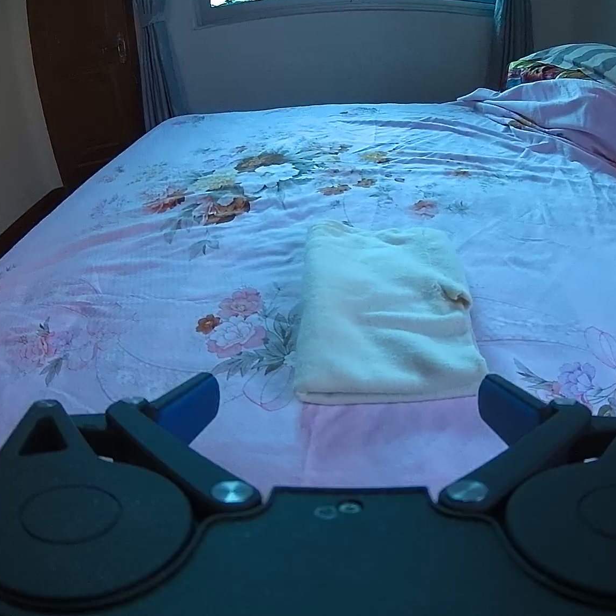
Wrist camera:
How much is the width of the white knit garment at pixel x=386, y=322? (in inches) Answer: 6.8 in
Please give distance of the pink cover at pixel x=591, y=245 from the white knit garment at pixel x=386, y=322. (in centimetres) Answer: 40.1 cm
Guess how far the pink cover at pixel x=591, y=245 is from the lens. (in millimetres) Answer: 563 mm
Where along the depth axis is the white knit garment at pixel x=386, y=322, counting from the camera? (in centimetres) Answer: 40.5 cm
